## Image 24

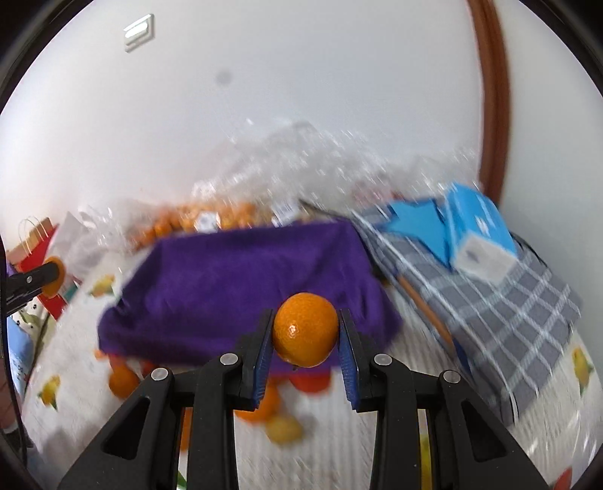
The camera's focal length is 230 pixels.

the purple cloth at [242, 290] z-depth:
285 mm
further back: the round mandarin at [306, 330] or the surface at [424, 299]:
The surface at [424, 299]
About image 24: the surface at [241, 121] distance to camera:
403 mm
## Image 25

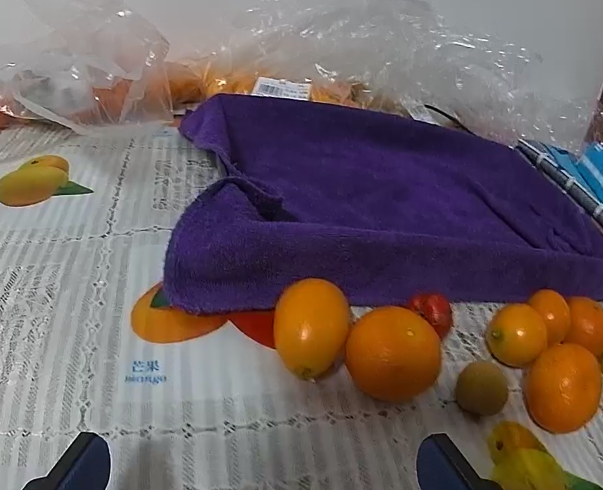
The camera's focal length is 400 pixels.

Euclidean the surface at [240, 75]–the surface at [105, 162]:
198 mm
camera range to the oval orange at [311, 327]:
150 mm
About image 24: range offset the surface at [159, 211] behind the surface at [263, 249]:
83 mm
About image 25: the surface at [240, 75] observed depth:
408 mm
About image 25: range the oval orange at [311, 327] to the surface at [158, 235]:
110 mm
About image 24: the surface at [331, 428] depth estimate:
150 mm
